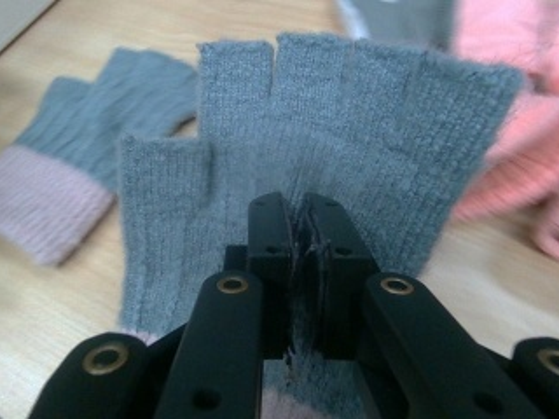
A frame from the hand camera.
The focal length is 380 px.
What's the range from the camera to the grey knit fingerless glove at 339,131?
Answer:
Maybe 10.4 cm.
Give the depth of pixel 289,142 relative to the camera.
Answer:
About 10.8 cm.
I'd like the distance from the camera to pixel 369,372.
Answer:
Approximately 7.1 cm.
